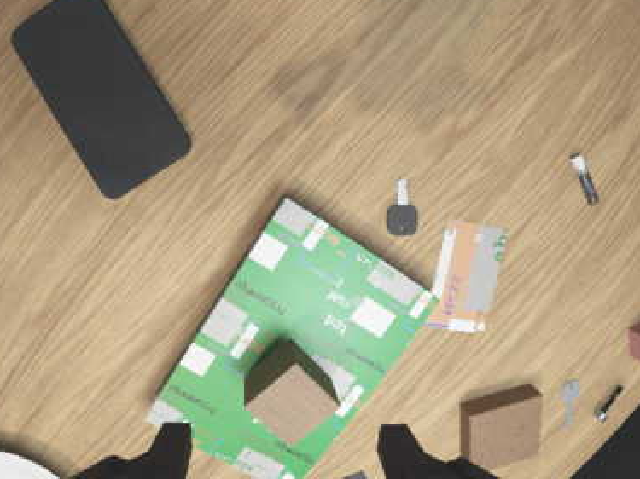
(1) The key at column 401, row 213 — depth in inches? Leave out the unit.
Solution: 14.6
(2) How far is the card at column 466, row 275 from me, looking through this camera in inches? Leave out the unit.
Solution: 15.4
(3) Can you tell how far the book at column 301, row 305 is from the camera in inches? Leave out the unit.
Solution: 13.8
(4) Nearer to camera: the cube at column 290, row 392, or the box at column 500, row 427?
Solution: cube
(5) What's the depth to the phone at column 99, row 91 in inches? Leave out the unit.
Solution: 12.6
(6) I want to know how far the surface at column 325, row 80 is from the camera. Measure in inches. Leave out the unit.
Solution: 13.8
